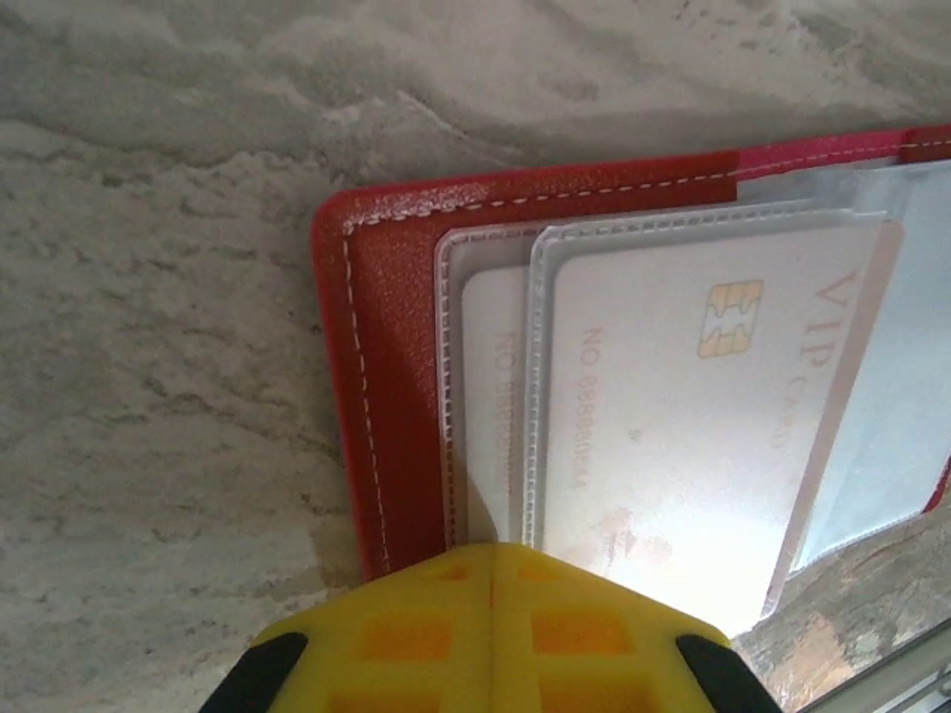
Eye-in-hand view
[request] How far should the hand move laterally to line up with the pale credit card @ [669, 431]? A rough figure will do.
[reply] It's 3 centimeters to the right.
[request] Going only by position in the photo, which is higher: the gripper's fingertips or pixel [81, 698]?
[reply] The gripper's fingertips are higher in the photo.
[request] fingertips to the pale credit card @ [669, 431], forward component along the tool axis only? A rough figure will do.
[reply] Looks like 1 centimeter.
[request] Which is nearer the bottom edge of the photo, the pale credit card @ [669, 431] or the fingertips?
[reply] The fingertips are closer to the bottom edge than the pale credit card @ [669, 431].
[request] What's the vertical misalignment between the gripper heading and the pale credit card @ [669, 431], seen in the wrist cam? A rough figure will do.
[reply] 2 centimeters up.
